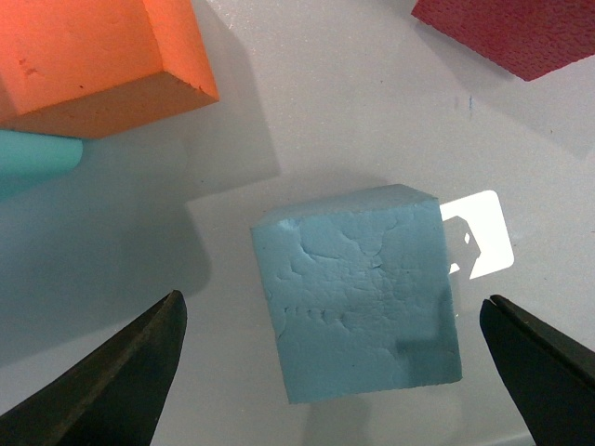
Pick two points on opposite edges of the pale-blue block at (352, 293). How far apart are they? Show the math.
True span ≈ 5.4 cm
Opposite edges: (269, 307), (449, 279)
Apparent span = √((449 − 269)² + (307 − 279)²) = 182 px
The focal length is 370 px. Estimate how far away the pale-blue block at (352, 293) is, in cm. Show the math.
Distance from the camera = focal length × true span ÷ apparent span = 370 × 5.4 ÷ 182 = 11.0 cm
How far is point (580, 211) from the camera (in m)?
0.16
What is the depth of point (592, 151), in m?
0.16
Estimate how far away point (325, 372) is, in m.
0.11
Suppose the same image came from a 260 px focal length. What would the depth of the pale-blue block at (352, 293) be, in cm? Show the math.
Distance from the camera = focal length × true span ÷ apparent span = 260 × 5.4 ÷ 182 = 7.7 cm
